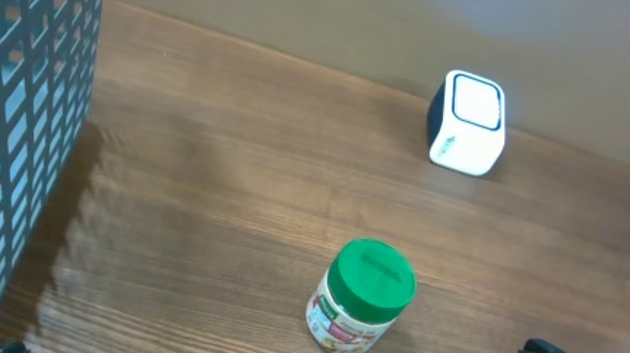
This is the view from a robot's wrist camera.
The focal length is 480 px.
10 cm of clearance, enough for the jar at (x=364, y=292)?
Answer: yes
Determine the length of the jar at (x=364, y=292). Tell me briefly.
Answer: I'd put the jar at (x=364, y=292) at 10.3 cm.
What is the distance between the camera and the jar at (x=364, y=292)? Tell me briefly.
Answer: The camera is 35.4 cm from the jar at (x=364, y=292).
